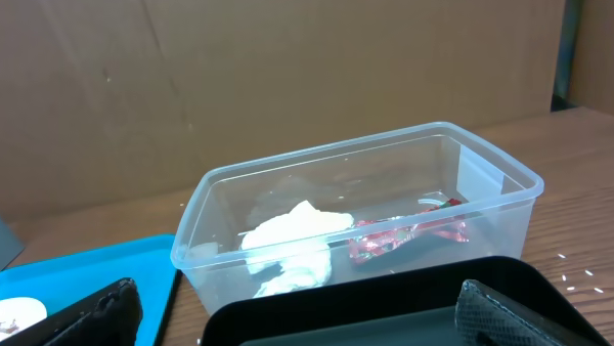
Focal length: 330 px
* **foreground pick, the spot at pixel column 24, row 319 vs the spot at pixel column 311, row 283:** the spot at pixel column 311, row 283
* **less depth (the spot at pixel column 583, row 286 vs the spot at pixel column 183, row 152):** the spot at pixel column 583, row 286
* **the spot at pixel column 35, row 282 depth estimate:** 44.2 centimeters
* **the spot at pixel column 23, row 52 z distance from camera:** 51.2 centimeters
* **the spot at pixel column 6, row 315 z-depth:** 37.2 centimeters
